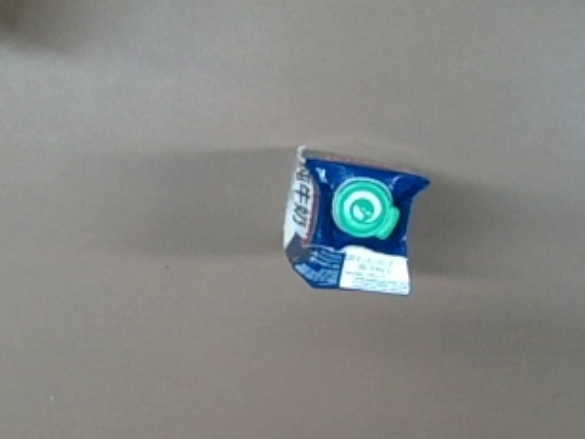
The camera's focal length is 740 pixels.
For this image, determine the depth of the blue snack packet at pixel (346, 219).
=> 452 mm
